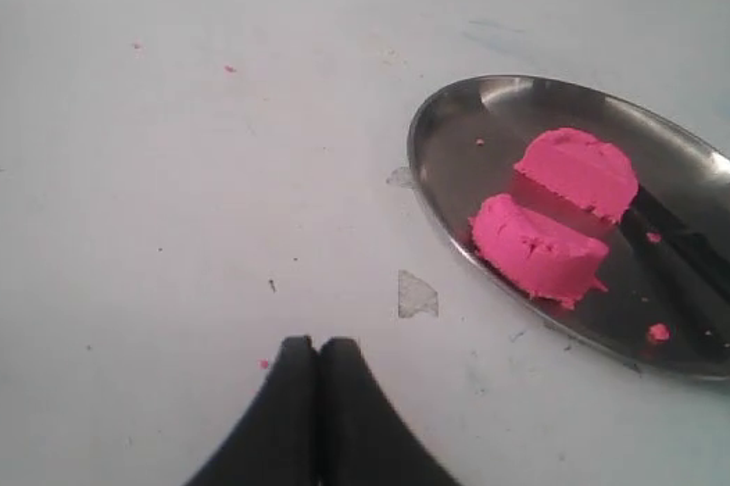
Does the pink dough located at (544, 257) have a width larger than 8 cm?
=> no
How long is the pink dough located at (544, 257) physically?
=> 7.9 cm
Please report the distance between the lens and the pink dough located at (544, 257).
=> 34.3 cm
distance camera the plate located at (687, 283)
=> 38.4 cm
